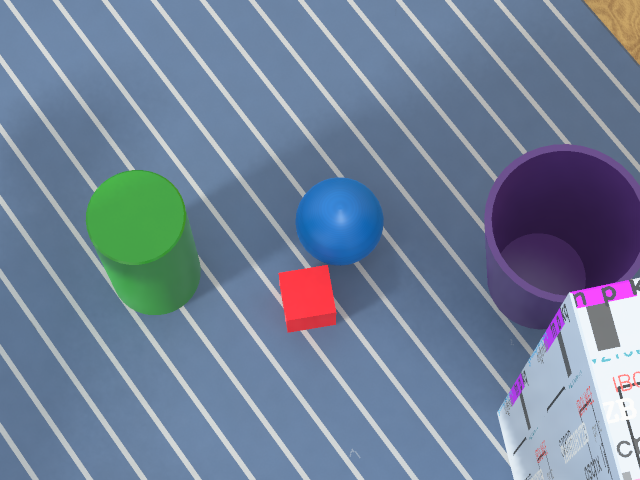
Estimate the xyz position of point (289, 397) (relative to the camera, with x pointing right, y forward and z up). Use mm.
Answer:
(-14, 671, -71)

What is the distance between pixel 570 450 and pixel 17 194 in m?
0.304

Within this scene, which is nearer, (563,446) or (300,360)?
(563,446)

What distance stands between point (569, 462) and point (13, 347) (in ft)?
0.895

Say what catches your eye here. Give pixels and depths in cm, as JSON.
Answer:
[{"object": "cylinder", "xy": [144, 241], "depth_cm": 60.6}, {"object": "cube", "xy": [307, 298], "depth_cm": 66.2}]

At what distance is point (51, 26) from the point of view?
726 mm

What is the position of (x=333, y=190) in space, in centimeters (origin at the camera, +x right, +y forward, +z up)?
(0.6, 66.0, 2.2)

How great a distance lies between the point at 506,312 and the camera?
2.205 feet

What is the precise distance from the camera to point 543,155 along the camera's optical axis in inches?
24.33

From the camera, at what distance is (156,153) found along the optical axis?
706 millimetres

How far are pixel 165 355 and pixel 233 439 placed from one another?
1.95 inches

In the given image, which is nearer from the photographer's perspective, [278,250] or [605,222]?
[605,222]

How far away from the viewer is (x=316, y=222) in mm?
658

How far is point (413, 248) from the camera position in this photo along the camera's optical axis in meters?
0.692

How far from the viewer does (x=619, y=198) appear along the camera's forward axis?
626mm

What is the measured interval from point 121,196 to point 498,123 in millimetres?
197

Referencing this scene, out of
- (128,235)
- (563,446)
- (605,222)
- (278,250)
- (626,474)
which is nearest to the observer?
(626,474)

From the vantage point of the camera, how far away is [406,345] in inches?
26.69
